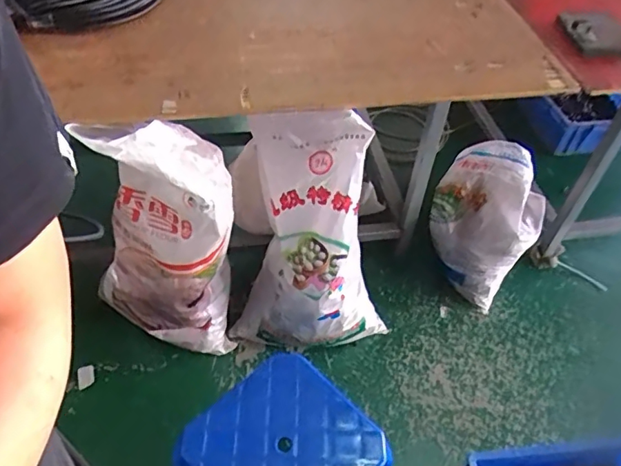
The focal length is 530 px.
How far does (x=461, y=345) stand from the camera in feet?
5.37

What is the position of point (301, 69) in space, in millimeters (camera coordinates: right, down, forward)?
(-20, -373, 1211)

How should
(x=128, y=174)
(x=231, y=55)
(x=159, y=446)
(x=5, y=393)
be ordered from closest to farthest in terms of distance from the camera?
(x=5, y=393)
(x=128, y=174)
(x=231, y=55)
(x=159, y=446)

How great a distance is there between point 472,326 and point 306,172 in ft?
2.67

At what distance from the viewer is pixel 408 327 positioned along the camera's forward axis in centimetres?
166.2

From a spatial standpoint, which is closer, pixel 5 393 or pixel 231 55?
pixel 5 393

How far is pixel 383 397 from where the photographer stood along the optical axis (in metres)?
1.50

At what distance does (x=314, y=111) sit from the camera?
1143 mm

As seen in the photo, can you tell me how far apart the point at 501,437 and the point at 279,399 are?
0.78 meters

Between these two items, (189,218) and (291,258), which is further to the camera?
(291,258)

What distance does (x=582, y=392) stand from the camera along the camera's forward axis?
1.53 m

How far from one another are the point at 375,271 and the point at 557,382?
64.8 cm

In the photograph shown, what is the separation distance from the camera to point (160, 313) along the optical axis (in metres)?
1.39

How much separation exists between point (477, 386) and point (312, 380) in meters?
0.72

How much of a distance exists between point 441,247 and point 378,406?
567 mm

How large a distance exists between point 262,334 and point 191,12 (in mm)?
909

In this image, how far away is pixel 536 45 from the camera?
1.44 metres

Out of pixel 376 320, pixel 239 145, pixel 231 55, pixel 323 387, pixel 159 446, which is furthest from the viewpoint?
pixel 239 145

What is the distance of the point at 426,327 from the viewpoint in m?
1.66

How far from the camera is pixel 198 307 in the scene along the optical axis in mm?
1378

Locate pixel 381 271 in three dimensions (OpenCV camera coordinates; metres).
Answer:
(0.244, 0.131, 1.813)

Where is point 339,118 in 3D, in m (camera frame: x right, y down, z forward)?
(0.063, -0.245, 1.131)

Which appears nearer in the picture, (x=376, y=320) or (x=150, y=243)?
(x=150, y=243)
